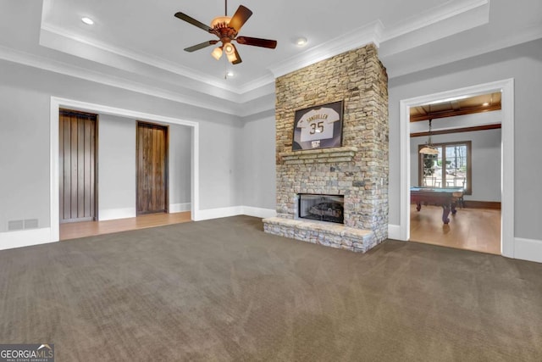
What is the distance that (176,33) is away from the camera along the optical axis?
370cm

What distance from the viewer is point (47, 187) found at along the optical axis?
4.24 metres

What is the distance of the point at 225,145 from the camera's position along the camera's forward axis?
7023mm

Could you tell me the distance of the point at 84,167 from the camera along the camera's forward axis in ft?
20.6

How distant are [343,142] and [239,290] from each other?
2.86 metres

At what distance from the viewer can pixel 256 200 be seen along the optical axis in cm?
686

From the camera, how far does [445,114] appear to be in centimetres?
742

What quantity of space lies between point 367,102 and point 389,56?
86cm

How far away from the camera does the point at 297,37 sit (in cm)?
388

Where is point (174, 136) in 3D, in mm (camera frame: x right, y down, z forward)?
(-3105, -1450, 7840)

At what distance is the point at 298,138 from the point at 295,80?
1141 mm

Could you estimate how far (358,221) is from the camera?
3900mm

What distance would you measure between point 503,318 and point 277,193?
3.70 metres

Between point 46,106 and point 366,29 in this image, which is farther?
point 46,106

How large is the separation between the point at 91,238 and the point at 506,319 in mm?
5756

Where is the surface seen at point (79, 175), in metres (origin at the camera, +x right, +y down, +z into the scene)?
(-4.90, -0.15, 6.20)

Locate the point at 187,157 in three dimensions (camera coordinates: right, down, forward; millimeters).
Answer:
(-2814, -800, 8188)

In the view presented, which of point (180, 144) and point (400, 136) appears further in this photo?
point (180, 144)

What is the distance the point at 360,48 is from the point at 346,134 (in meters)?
1.33

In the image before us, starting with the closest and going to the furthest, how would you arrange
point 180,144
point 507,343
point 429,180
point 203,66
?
1. point 507,343
2. point 203,66
3. point 180,144
4. point 429,180

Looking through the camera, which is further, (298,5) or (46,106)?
(46,106)

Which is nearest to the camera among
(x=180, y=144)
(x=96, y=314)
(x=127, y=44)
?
(x=96, y=314)

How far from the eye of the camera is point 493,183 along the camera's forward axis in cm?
842
